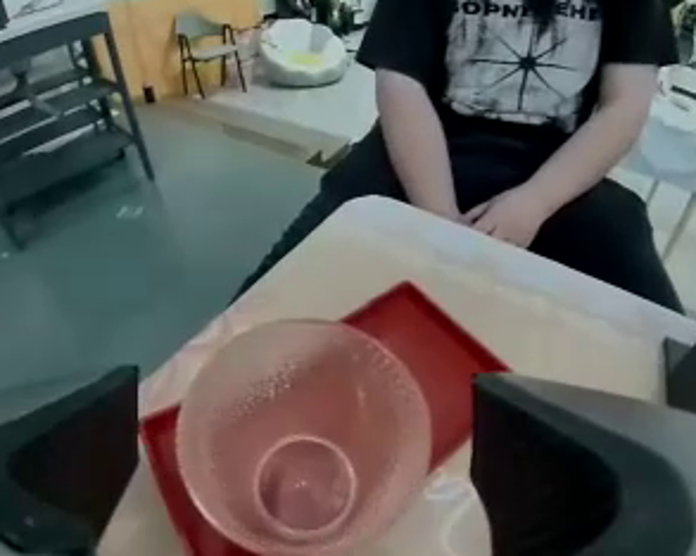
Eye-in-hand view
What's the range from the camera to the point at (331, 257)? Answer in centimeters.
29.0 centimeters.

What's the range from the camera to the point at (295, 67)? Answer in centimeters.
273.5 centimeters.

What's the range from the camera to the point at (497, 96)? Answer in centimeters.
49.2 centimeters.

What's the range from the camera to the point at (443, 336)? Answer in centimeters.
24.4 centimeters.

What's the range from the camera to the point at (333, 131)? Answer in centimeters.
228.0 centimeters.

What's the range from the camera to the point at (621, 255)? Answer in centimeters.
45.1 centimeters.

